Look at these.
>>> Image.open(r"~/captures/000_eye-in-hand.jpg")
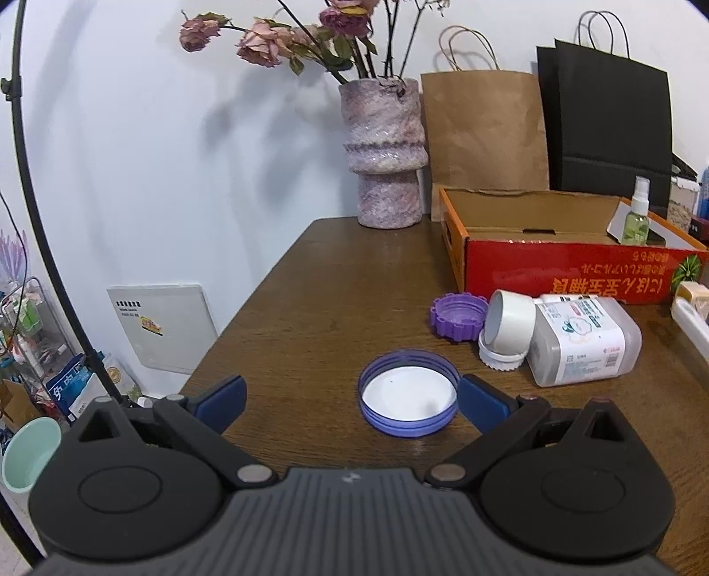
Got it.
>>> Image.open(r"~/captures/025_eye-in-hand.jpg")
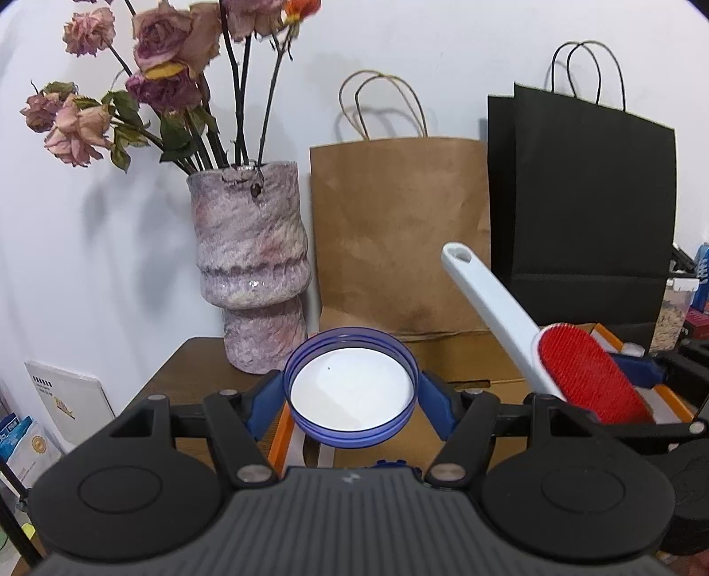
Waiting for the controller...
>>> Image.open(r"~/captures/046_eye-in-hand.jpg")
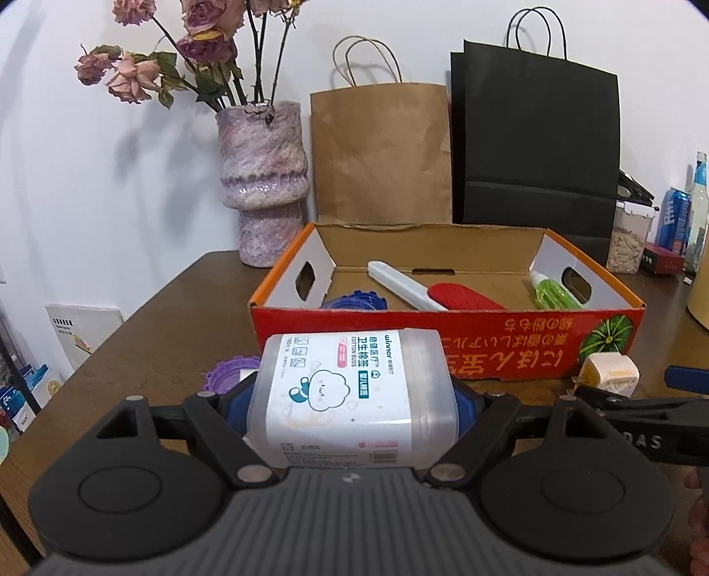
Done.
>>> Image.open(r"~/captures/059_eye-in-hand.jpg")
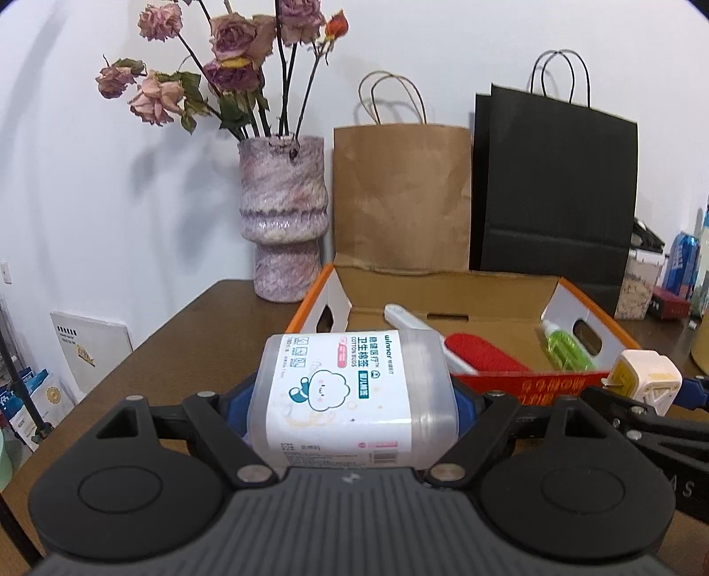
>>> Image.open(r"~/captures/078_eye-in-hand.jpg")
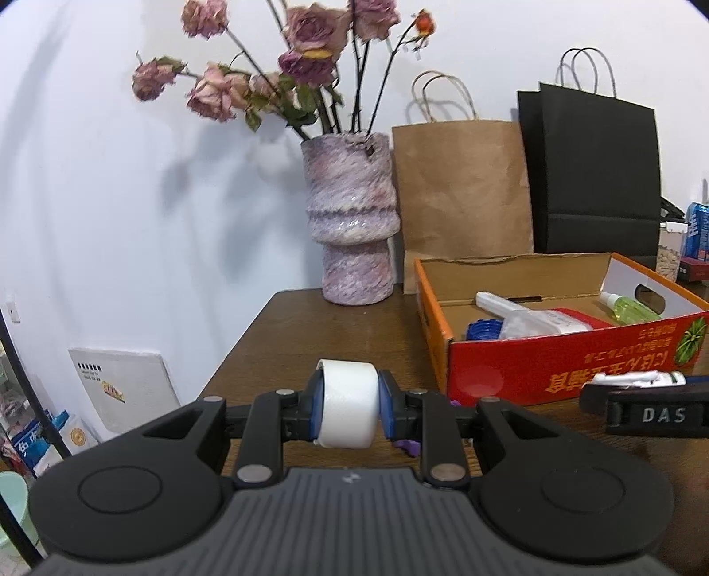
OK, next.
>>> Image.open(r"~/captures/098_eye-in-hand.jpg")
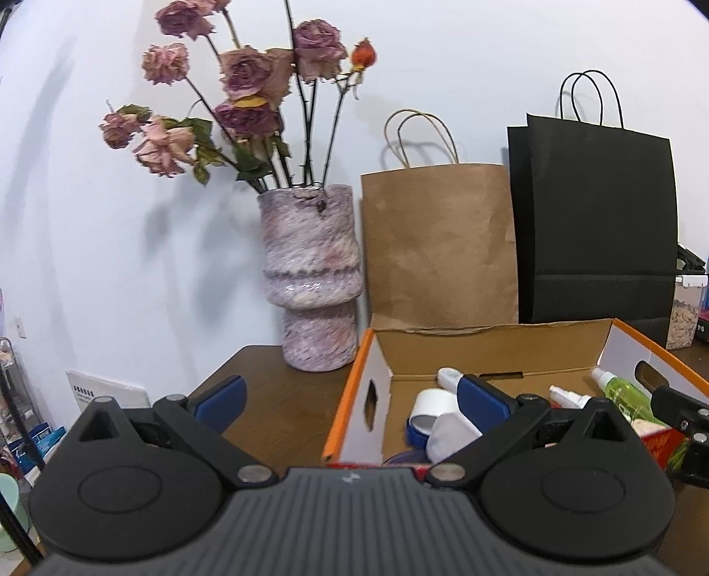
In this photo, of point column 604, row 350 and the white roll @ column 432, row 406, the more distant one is point column 604, row 350.
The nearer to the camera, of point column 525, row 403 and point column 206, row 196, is point column 525, row 403.
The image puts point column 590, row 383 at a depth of thirty-two centimetres.
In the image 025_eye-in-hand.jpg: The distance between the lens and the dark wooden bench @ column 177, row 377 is thirty-eight centimetres.
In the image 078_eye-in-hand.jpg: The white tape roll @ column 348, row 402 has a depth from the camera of twelve centimetres.
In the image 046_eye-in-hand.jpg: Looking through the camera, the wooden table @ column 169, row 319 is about thirty-six centimetres away.
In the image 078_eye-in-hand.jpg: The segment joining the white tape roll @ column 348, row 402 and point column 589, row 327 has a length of twenty-seven centimetres.
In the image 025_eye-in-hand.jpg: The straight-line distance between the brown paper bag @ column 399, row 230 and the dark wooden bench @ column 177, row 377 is thirty-three centimetres.
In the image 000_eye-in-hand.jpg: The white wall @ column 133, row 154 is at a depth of sixty-five centimetres.
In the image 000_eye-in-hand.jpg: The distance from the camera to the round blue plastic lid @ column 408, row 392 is twenty-two centimetres.
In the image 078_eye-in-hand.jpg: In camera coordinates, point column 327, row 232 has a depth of forty-four centimetres.
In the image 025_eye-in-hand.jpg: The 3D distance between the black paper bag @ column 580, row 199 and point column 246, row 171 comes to thirty-five centimetres.
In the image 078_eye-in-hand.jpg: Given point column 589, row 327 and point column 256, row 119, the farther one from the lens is point column 256, row 119.
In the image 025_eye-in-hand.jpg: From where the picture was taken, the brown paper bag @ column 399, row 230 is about thirty-six centimetres away.
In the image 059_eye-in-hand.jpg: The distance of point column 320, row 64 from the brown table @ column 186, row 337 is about forty-seven centimetres.
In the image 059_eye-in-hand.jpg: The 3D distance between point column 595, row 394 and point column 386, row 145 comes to forty-two centimetres.
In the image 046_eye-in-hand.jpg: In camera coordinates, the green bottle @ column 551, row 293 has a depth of thirty-three centimetres.
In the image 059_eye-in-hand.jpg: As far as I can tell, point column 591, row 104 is forty centimetres from the camera.
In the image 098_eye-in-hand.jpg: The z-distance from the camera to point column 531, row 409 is nine centimetres.
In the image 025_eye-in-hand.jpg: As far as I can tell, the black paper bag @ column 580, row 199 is twenty-eight centimetres from the camera.
